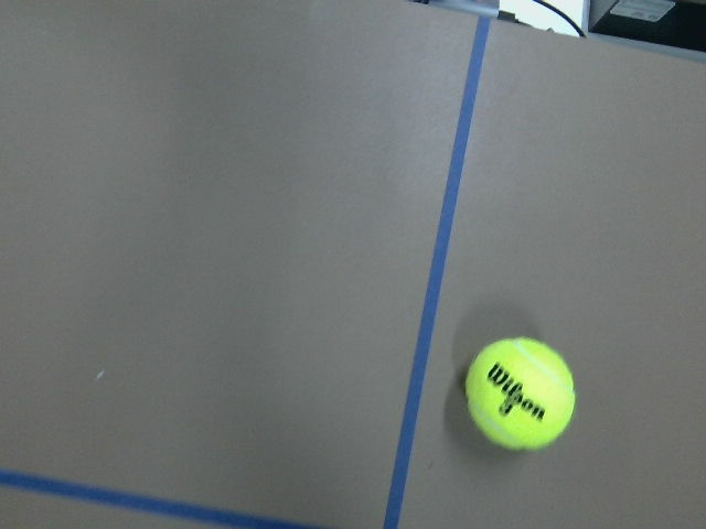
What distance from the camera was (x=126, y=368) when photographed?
1.174 feet

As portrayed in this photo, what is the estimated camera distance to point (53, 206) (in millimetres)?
367

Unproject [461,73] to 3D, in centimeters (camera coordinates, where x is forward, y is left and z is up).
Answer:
(38.0, -8.2, 14.2)

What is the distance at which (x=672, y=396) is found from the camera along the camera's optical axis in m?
0.370

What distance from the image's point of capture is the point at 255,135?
37.7cm

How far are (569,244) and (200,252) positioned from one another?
0.878 feet

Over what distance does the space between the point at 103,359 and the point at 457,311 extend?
25.2 cm

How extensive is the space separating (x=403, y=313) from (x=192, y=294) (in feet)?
0.496

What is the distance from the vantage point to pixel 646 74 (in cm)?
38.1

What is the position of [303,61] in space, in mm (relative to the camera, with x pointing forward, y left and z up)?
(382, 35, 151)

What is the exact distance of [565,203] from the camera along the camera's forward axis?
0.372 m

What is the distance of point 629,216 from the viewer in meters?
0.374

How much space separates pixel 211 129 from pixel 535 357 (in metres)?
0.275

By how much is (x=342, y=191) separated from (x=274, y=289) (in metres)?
0.087

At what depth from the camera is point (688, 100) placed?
0.381 m

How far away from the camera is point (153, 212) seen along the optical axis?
0.369 m

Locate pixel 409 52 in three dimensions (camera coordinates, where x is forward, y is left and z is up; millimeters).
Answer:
(380, -44, 157)

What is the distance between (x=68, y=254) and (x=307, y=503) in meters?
0.243
